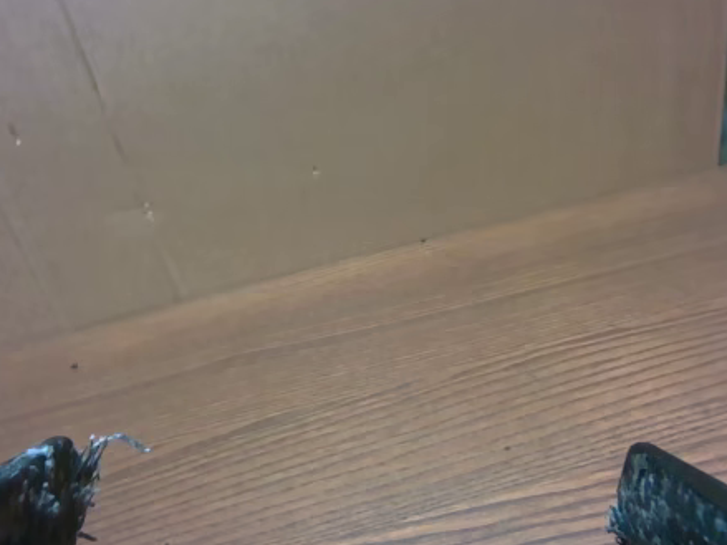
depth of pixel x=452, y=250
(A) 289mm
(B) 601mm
B
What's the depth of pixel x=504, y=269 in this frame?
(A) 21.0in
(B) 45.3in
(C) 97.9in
A
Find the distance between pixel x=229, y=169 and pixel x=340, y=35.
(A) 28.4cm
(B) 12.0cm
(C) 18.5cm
C
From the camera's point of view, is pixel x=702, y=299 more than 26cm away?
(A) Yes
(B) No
A
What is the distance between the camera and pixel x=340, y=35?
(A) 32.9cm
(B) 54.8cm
B
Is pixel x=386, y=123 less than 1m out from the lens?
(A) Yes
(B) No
A
